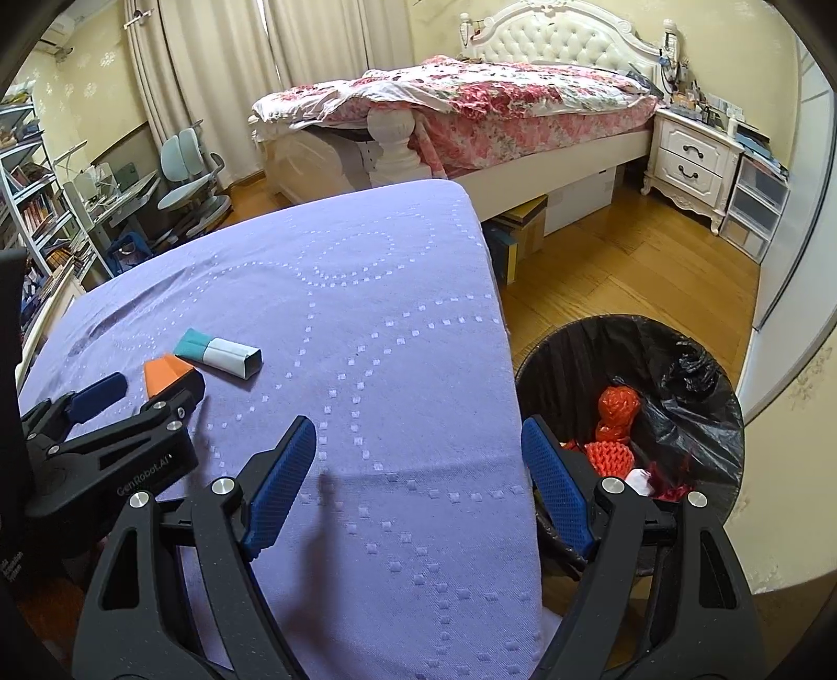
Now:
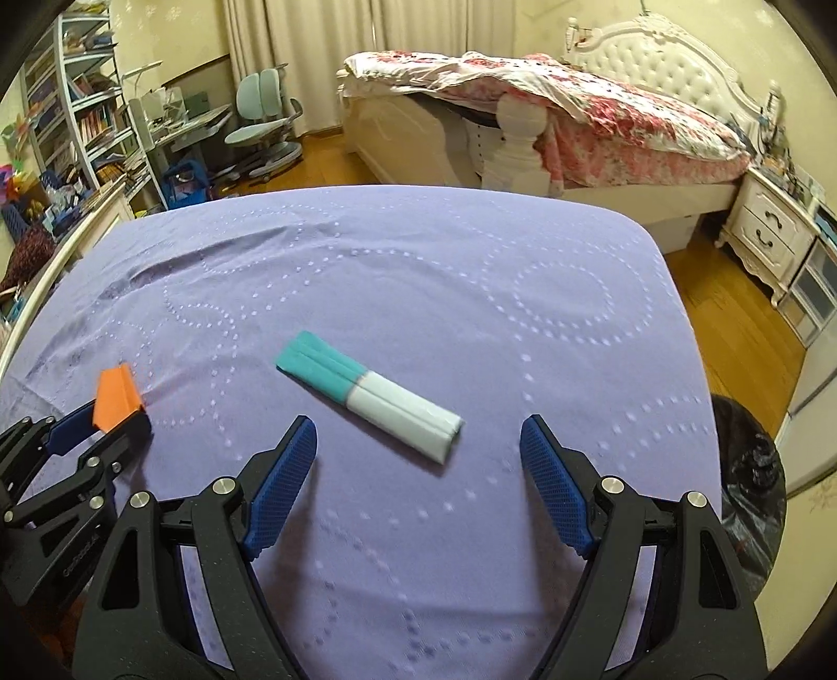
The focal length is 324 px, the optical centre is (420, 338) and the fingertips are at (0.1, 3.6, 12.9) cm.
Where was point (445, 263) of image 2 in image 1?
[276, 261]
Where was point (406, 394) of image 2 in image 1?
[229, 343]
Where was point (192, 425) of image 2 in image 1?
[130, 407]
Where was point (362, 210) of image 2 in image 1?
[234, 241]
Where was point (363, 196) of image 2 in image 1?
[238, 230]
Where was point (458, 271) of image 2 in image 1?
[283, 264]
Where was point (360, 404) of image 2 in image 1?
[208, 357]
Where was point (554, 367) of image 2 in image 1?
[331, 305]
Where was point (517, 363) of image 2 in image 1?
[305, 309]
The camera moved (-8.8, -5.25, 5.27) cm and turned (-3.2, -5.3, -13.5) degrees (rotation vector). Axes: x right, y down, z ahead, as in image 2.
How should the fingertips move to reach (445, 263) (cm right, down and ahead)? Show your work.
In image 1: (276, 261)
Lens distortion: too large to triangulate
Depth by eye ≈ 18.4 cm
Right of the camera = (x - centre x) × depth / focal length = (445 - 420) × 18.4 / 324 = 1.4 cm
Down from the camera = (y - centre y) × depth / focal length = (263 - 338) × 18.4 / 324 = -4.3 cm
Offset = (right, down, depth) - fingertips = (1.4, -4.3, 18.4) - (0.1, 3.6, 12.9) = (1.3, -7.9, 5.5) cm
Between the fingers? no
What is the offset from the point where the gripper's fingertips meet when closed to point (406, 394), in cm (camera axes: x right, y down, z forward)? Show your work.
In image 1: (229, 343)
Lens distortion: too large to triangulate
Depth by eye ≈ 12.3 cm
Right of the camera = (x - centre x) × depth / focal length = (406 - 420) × 12.3 / 324 = -0.5 cm
Down from the camera = (y - centre y) × depth / focal length = (394 - 338) × 12.3 / 324 = 2.1 cm
Offset = (right, down, depth) - fingertips = (-0.5, 2.1, 12.3) - (0.1, 3.6, 12.9) = (-0.6, -1.5, -0.6) cm
Between the fingers? maybe
